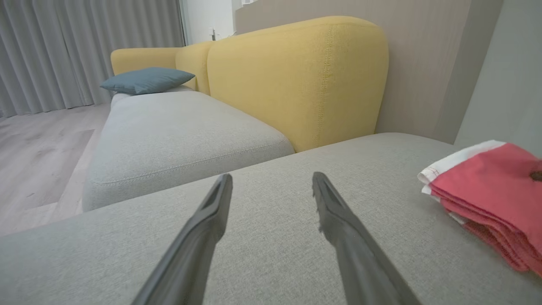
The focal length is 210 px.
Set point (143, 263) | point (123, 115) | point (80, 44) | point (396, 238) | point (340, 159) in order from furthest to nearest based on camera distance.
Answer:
1. point (80, 44)
2. point (123, 115)
3. point (340, 159)
4. point (396, 238)
5. point (143, 263)

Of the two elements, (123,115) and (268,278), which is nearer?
(268,278)

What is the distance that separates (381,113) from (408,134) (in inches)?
5.78

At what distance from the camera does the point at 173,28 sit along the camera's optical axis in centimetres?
297.6

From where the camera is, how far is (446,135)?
694mm

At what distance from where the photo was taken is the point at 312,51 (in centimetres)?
57.5

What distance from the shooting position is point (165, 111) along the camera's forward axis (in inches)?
32.86

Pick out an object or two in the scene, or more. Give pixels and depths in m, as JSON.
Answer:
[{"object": "garment", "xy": [487, 190], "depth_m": 0.222}, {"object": "blue pillow", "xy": [146, 80], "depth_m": 1.352}]

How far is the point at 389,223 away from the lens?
0.819 feet

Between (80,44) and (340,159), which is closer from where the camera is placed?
(340,159)

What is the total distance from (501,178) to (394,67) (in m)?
0.582

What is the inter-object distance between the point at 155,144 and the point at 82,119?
241.9 centimetres

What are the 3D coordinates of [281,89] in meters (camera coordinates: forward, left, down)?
(0.713, -0.034, -0.249)

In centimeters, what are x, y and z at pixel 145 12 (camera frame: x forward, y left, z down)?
(272.6, 173.4, -203.9)

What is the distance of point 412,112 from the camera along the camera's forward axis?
67.4cm

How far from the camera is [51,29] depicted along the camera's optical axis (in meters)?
2.289

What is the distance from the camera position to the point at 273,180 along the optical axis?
345mm

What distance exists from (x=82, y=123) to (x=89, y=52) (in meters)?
1.311
